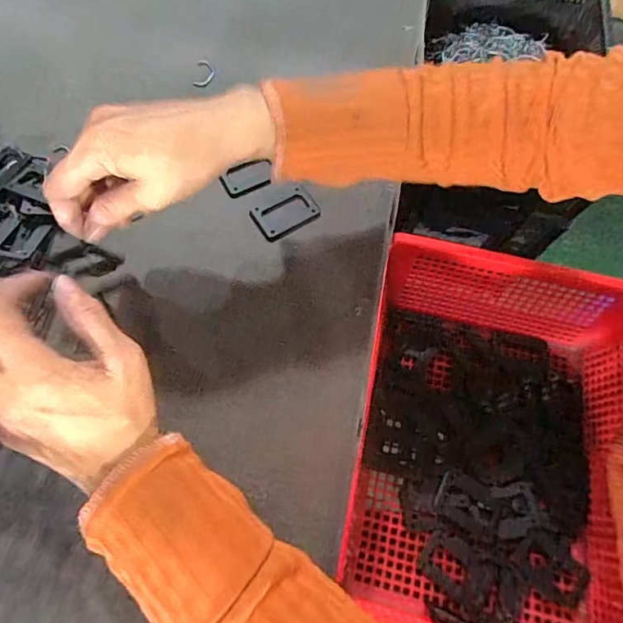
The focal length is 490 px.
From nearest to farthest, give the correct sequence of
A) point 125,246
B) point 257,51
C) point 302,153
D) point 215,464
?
point 302,153 < point 215,464 < point 125,246 < point 257,51

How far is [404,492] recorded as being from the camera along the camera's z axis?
0.45 meters

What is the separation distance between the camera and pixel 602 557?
0.41 m

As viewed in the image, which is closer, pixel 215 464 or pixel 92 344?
pixel 92 344

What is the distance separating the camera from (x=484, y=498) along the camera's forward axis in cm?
44.2

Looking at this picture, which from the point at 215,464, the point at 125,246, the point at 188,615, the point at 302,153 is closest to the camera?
the point at 188,615

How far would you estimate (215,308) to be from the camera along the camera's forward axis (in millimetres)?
359

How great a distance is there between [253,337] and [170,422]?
79mm

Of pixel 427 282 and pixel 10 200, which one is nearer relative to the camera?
pixel 10 200

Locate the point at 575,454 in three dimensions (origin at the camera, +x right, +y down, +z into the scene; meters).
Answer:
(0.225, 0.118, 0.452)

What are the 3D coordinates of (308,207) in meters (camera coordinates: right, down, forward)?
(-0.003, -0.087, 0.390)

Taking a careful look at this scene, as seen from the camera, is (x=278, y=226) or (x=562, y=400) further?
(x=562, y=400)

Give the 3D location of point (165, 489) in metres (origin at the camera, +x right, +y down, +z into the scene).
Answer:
(-0.074, 0.088, 0.255)

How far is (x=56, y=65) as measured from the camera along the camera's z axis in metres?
0.43

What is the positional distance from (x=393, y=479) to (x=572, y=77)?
337 millimetres

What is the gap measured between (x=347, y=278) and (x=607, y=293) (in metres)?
0.23

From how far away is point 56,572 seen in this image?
0.968 feet

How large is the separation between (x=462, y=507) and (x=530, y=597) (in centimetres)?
7.7

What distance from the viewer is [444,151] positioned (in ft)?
0.97

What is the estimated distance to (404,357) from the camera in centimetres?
48.8

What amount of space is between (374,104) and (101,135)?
154 mm

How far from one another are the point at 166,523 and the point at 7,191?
28.7cm

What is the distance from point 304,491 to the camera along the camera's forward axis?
32.3cm
